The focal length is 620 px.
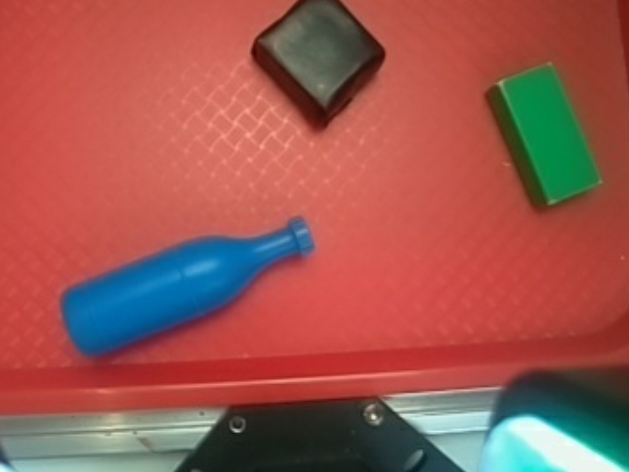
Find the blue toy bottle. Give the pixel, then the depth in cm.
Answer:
[179, 290], 26.7 cm

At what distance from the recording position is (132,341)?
0.272 metres

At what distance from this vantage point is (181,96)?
30.2 cm

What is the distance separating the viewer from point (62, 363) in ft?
0.940

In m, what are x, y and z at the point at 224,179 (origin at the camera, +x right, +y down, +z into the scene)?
(-0.044, -0.027, 0.300)

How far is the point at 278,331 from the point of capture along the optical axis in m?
0.295

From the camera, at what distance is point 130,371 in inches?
11.09

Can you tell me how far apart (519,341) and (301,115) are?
152 mm

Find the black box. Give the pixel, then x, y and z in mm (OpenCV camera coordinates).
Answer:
[318,53], at (2, -85, 291)

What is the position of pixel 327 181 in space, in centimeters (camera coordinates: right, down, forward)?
(0.7, -2.7, 30.4)

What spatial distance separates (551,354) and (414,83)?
14.5 cm

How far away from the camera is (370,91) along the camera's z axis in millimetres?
310

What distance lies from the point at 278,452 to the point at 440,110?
0.589ft

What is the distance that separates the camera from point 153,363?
0.287m

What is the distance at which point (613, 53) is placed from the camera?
1.049 ft

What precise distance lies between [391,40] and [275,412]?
0.618 ft
